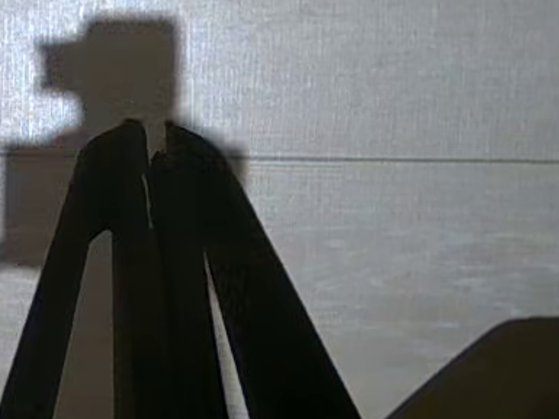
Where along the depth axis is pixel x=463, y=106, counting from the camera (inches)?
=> 22.3 inches.
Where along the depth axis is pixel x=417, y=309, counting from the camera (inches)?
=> 22.8 inches.
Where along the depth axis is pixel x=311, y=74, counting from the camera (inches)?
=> 21.5 inches.
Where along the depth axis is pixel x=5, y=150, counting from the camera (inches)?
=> 20.3 inches.
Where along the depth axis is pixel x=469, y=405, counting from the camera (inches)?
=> 23.4 inches.
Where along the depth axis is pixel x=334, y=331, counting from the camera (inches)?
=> 22.5 inches.
